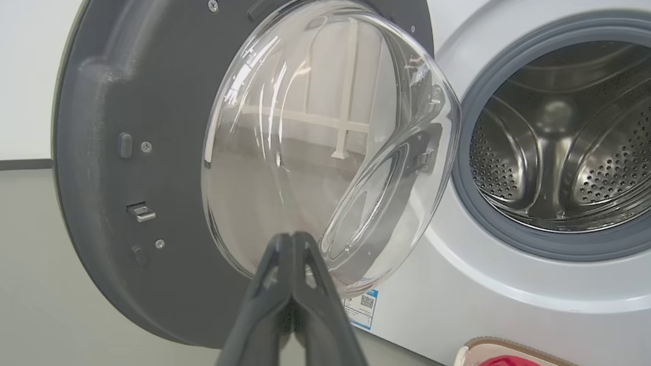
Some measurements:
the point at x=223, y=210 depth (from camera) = 27.0 cm
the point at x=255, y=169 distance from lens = 27.6 cm
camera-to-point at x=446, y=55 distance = 51.6 cm
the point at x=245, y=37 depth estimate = 25.9 cm
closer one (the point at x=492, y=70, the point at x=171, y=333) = the point at x=171, y=333
